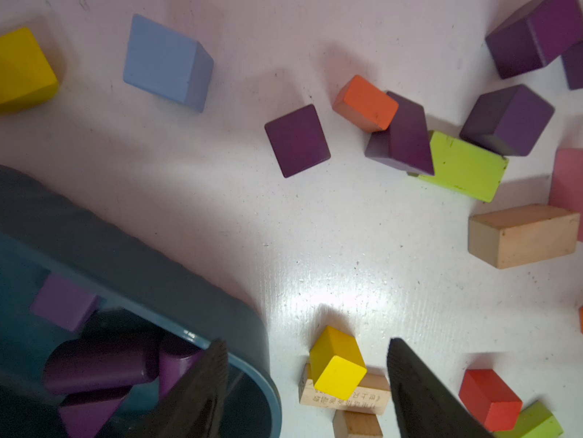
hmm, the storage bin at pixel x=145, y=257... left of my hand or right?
Left
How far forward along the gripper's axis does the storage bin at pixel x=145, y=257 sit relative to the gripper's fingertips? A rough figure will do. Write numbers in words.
Two inches
